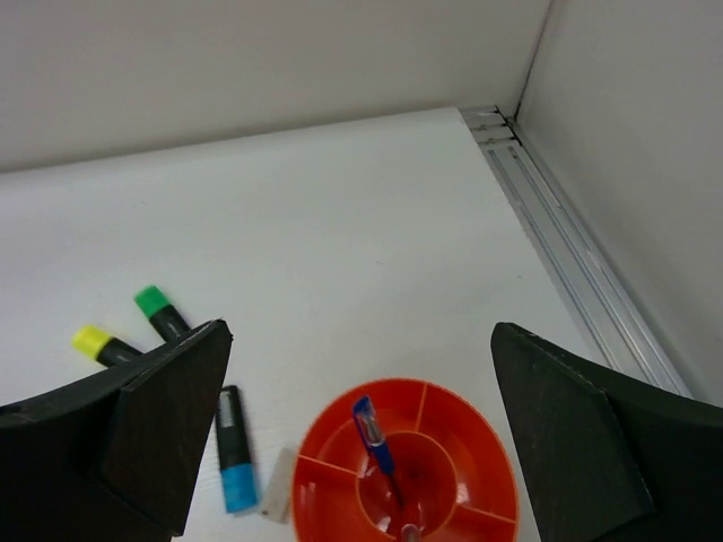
[request] Relative to my gripper, is the blue-capped highlighter @ column 234, row 452 on the left or the right?
[reply] left
[request] By how much should the gripper move forward to bring its tips level with the blue-capped highlighter @ column 234, row 452? Answer in cm.
[reply] about 4.5 cm
